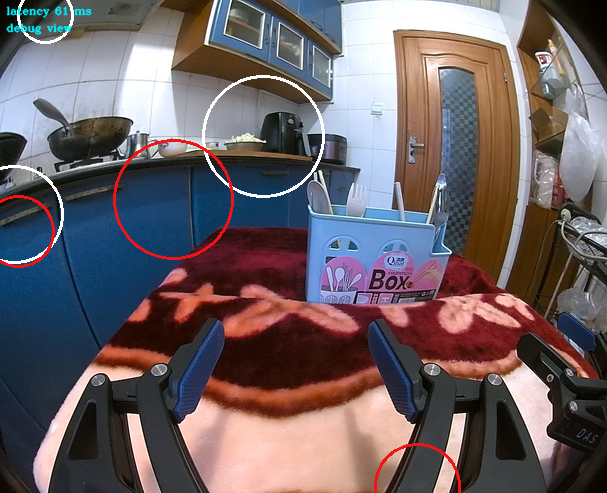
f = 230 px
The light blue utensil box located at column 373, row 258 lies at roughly 25.2 cm from the camera.
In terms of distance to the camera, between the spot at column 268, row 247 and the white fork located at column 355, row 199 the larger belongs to the spot at column 268, row 247.
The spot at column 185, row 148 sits 75.7 cm from the camera.
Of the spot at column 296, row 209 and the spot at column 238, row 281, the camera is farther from the spot at column 296, row 209.
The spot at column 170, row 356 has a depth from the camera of 17.1 cm.
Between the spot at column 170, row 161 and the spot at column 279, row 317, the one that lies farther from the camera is the spot at column 170, row 161.
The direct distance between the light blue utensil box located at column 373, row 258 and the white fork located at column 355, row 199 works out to 8.4 cm.
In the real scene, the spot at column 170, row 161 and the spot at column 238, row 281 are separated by 40.9 cm, point to point.
